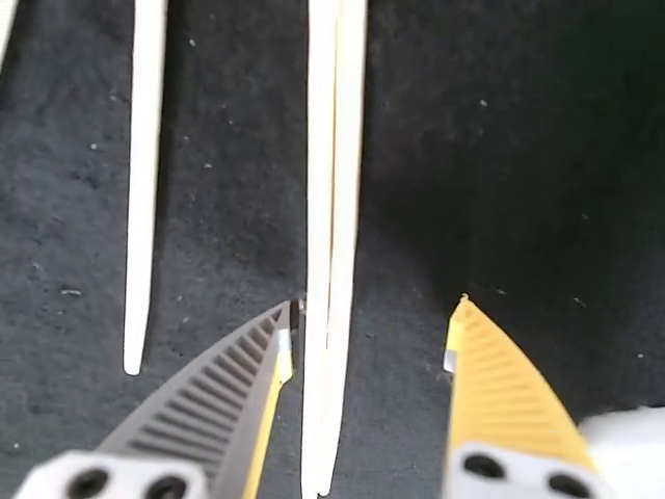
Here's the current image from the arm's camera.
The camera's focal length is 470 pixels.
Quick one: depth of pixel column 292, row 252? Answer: 0.126 m
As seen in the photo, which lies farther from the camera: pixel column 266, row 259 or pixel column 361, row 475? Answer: pixel column 361, row 475
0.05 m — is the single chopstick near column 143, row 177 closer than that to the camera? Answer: no
